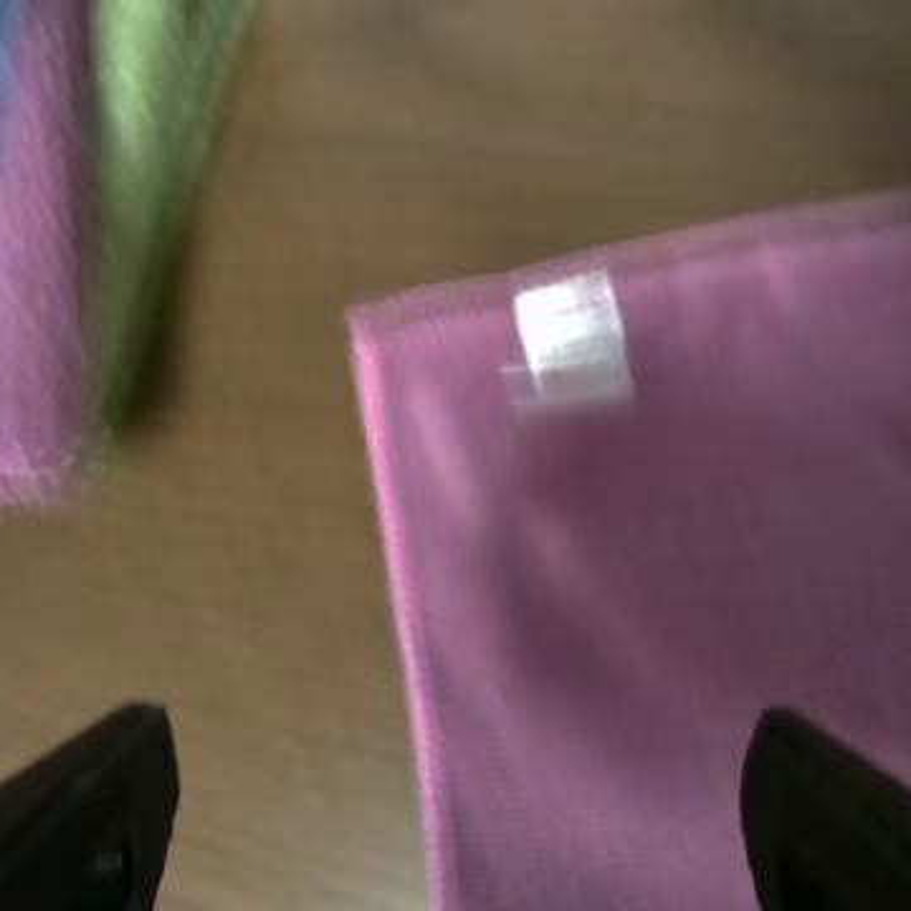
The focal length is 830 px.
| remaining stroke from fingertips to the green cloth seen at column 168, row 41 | 16 centimetres |
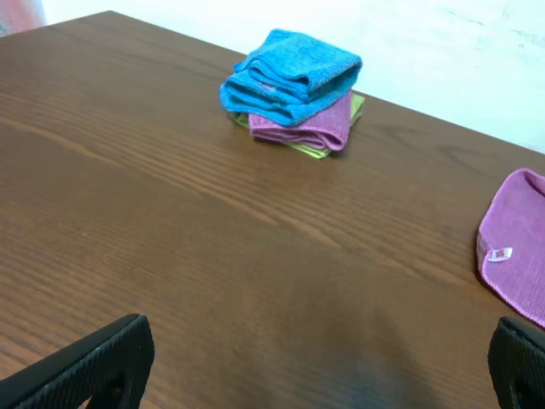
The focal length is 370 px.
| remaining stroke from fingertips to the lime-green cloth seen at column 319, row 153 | 33 centimetres |
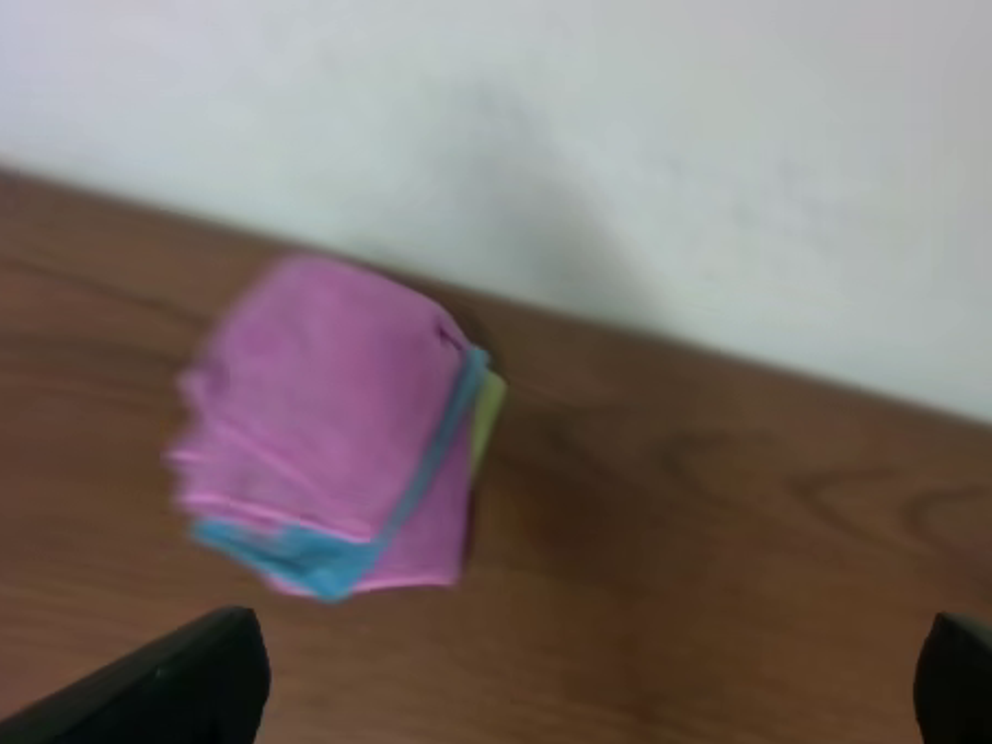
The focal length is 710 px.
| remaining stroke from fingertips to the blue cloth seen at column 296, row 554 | 23 centimetres |
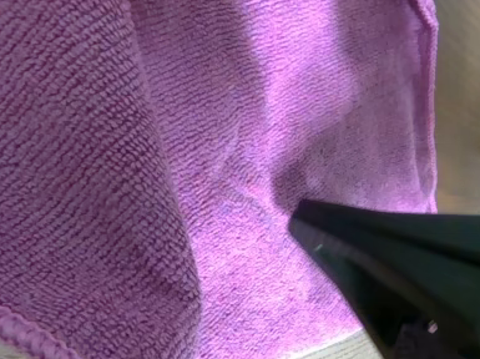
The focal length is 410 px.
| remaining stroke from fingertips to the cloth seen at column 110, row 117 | 3 centimetres |
